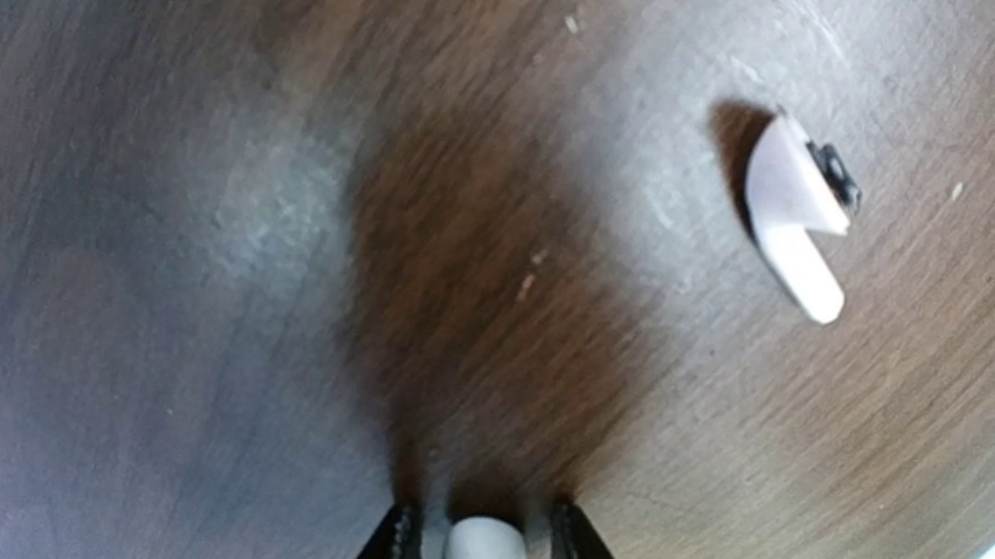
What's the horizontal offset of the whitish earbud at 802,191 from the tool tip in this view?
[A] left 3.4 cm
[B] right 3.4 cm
[B] right 3.4 cm
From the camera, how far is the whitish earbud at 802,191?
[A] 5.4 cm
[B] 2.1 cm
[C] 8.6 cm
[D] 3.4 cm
[A] 5.4 cm
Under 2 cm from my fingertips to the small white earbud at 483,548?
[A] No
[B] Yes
[B] Yes
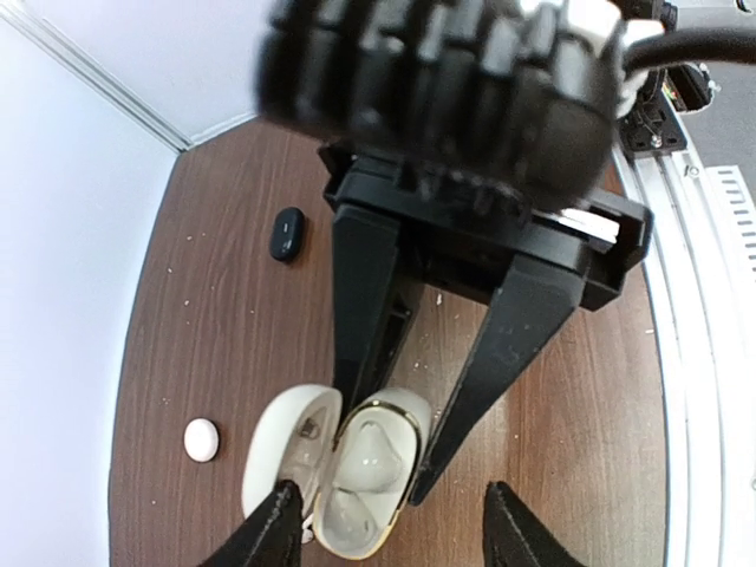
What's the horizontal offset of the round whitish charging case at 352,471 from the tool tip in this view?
left 1.0 cm
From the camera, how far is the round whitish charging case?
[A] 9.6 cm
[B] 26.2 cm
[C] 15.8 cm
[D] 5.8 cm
[A] 9.6 cm
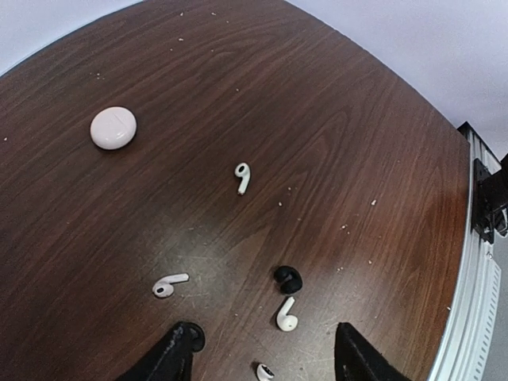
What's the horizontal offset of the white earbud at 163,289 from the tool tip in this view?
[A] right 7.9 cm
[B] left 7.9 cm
[B] left 7.9 cm
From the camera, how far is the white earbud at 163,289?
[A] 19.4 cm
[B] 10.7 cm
[A] 19.4 cm
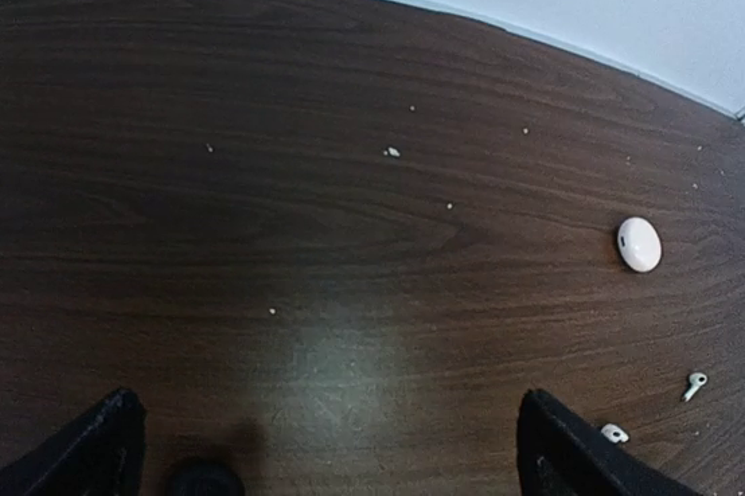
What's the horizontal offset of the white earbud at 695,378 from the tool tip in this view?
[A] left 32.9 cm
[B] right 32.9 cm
[B] right 32.9 cm
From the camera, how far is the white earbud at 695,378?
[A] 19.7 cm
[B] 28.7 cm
[B] 28.7 cm
